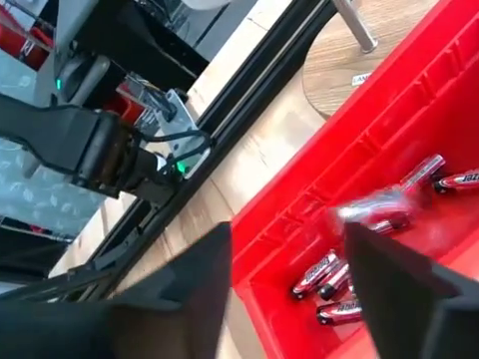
How should I move, left or right, to get my gripper in line with the red plastic tray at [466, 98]?
[1] right [2] left
Answer:
[1] right
How much more must the gripper move forward for its fingers to be level with the silvery Energizer battery at [319, 269]?
[1] 16 millimeters [2] 30 millimeters [3] 58 millimeters [4] 111 millimeters
Answer:
[4] 111 millimeters
How far should the hand move laterally to line up with the silvery Energizer battery at [319, 269]?
[1] left by 31 millimeters [2] right by 31 millimeters
Answer:
[2] right by 31 millimeters
In this camera frame, is the red plastic tray above or below where the gripper is pointing, i.e. should it move up or down?
[1] up [2] down
Answer:
[1] up
What vertical jog, in the gripper's own frame, puts the fingertips in line with the silvery Energizer battery at [319, 269]?
[1] up by 92 millimeters [2] down by 92 millimeters
Answer:
[2] down by 92 millimeters
